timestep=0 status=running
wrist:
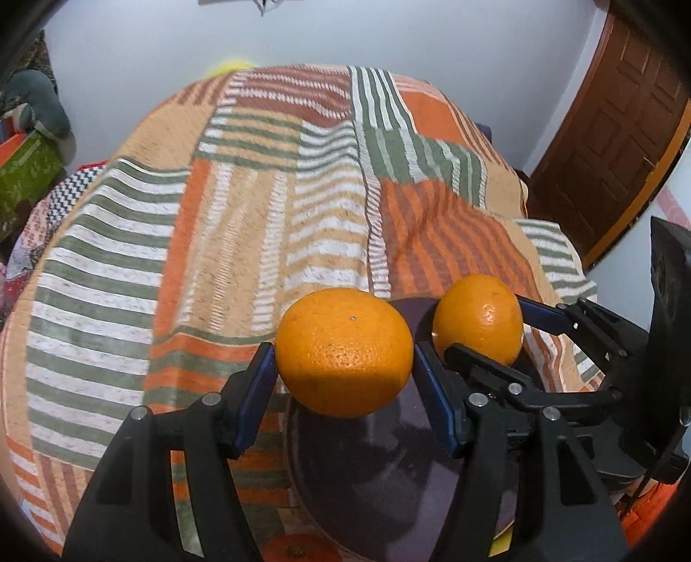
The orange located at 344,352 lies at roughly 0.10 m from the camera.
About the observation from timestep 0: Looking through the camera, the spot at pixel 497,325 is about 0.13 m away.
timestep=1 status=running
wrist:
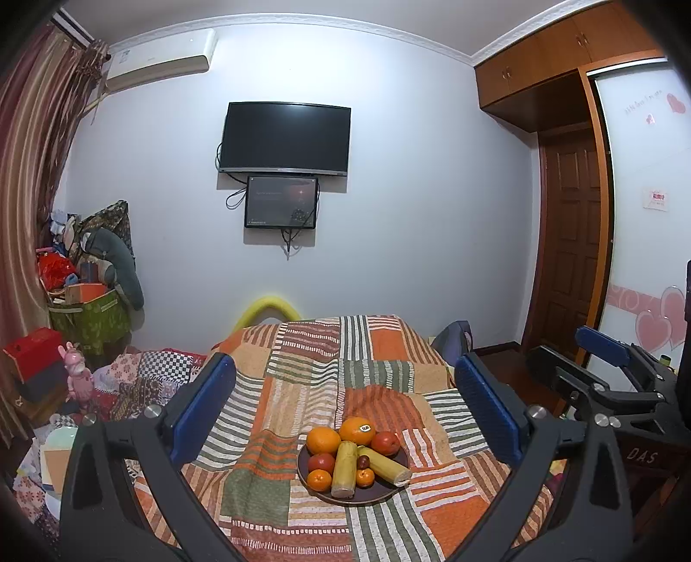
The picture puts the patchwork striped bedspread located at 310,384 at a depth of 0.64 m.
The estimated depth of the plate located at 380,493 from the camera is 0.31 m.
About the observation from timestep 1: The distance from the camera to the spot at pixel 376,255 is 1.61 m.
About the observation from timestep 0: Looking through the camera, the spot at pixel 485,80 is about 1.01 m away.
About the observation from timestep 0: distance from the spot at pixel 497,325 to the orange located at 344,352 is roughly 0.09 m
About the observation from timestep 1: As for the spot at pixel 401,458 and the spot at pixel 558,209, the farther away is the spot at pixel 558,209.
